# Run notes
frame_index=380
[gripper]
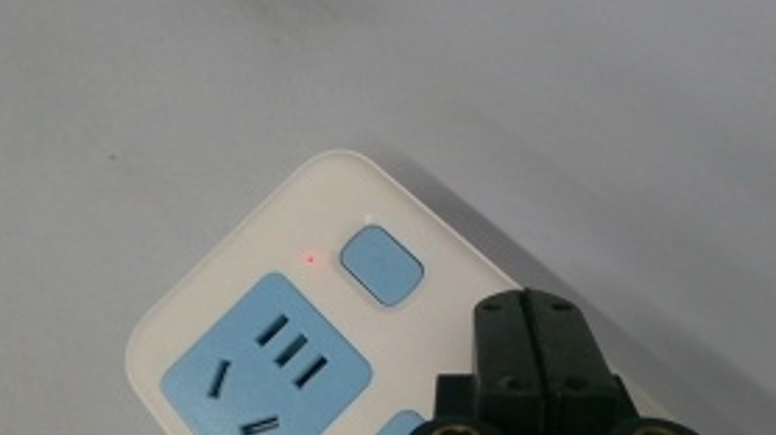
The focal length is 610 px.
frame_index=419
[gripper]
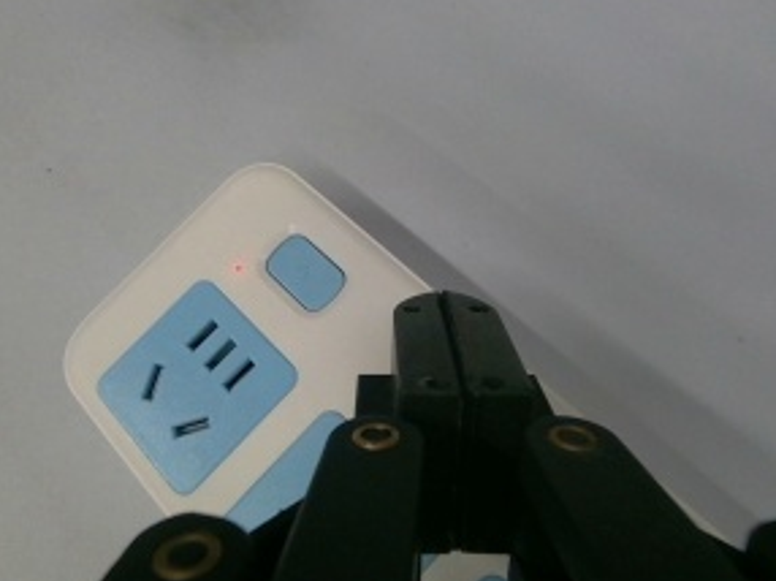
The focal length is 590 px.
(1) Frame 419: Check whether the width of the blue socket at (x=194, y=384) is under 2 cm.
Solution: no
